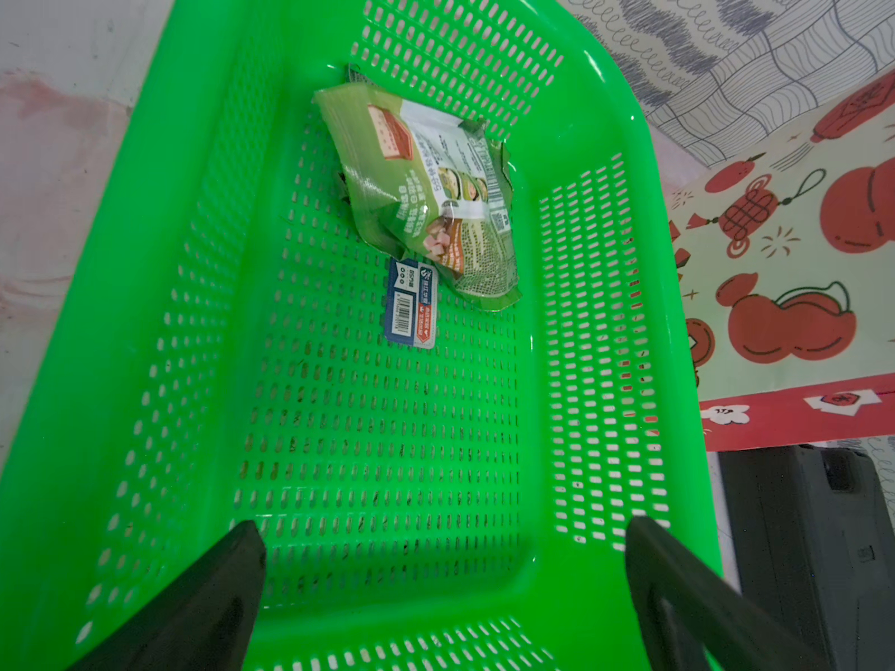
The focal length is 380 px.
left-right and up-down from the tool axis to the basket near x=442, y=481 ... left: 0.1 cm, down: 9.0 cm
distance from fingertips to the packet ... 16.2 cm
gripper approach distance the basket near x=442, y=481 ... 9.9 cm
